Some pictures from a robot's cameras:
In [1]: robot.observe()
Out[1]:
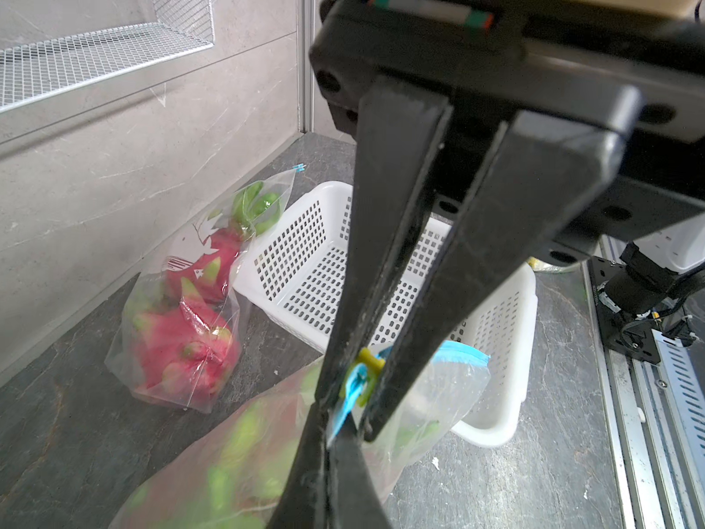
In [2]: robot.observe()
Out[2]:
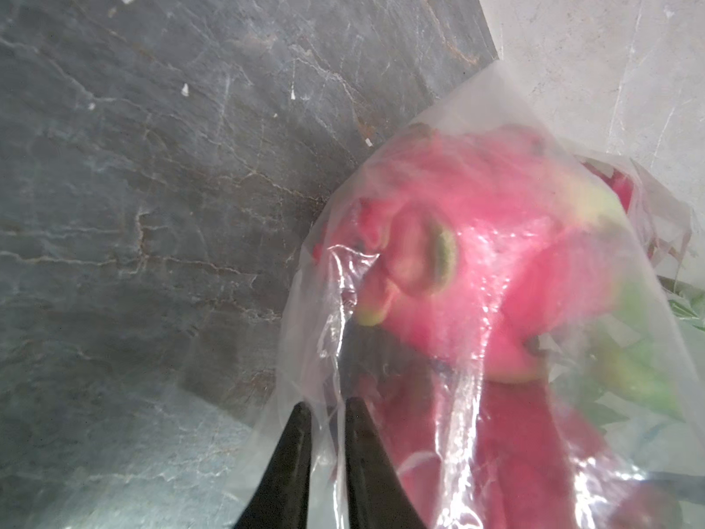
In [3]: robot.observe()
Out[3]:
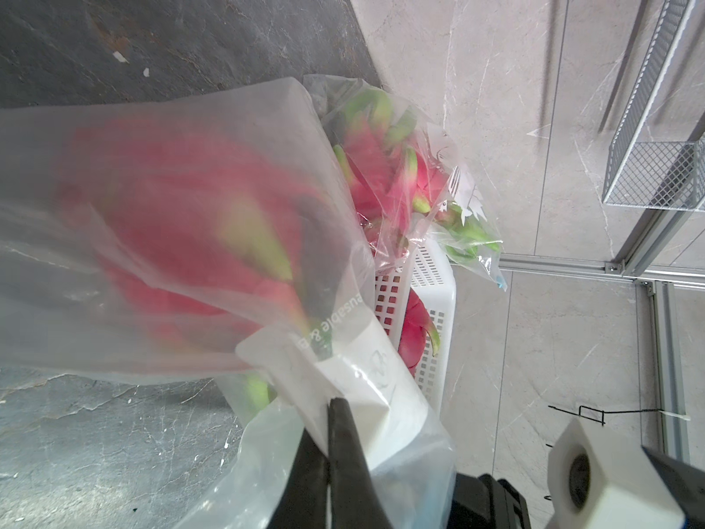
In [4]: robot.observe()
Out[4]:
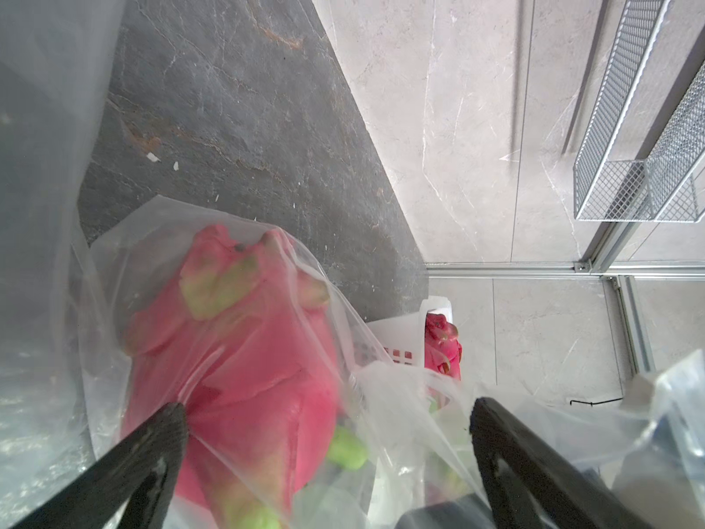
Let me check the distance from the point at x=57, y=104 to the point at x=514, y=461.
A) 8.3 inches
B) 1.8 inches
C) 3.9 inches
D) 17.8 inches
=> A
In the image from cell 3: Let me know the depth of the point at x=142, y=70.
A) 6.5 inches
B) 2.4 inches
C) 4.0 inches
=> A
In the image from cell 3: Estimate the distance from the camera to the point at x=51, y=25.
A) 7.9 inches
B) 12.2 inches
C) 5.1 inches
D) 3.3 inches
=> C
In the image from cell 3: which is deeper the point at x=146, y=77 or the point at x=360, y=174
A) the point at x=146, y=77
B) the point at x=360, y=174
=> B
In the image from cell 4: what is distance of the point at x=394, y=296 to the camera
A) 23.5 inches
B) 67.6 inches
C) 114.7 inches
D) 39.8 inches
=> A
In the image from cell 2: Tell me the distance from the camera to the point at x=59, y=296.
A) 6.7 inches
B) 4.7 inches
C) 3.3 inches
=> C
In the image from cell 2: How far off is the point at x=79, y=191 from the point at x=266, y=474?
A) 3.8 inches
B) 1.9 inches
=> A
